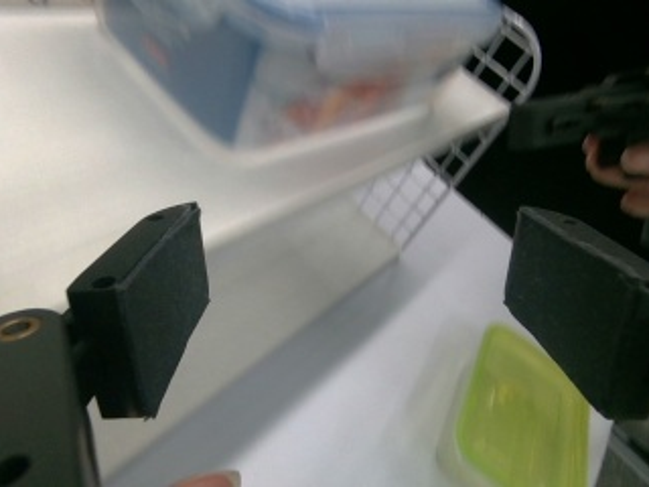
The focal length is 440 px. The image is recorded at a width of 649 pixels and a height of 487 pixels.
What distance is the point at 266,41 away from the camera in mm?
145

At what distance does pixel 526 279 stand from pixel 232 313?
0.287 metres

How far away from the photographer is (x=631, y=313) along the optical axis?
2.88 inches

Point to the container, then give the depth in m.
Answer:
(305, 61), 0.161 m

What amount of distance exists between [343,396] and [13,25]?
0.317 meters

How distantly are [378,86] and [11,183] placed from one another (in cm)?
15.7

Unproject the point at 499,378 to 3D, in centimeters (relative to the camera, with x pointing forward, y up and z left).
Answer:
(37.4, -11.5, -15.0)

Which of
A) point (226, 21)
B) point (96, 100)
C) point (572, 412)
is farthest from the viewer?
point (572, 412)

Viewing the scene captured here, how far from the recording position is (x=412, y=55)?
0.685ft

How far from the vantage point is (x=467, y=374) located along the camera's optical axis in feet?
1.402

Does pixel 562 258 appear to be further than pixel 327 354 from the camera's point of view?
No

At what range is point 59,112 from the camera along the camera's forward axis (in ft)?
0.547

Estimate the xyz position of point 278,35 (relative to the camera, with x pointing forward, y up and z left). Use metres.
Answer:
(0.144, 0.068, 0.015)

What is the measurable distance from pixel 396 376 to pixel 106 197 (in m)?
0.312

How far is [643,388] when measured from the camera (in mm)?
78

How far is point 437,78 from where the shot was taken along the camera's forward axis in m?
0.260

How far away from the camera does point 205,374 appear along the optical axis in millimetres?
319

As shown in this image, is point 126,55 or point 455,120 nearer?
point 126,55
